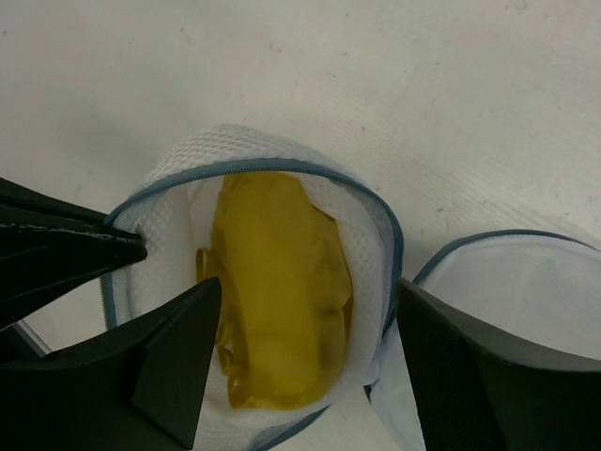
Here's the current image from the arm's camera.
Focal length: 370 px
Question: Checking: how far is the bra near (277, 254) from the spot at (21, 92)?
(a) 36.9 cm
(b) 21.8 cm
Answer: a

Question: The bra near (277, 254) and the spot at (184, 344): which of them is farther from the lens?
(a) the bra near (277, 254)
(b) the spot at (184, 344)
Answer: a

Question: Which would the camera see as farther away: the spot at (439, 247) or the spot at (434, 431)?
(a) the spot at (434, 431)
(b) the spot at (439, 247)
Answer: b

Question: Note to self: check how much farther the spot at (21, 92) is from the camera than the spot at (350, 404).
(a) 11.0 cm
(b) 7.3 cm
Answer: a

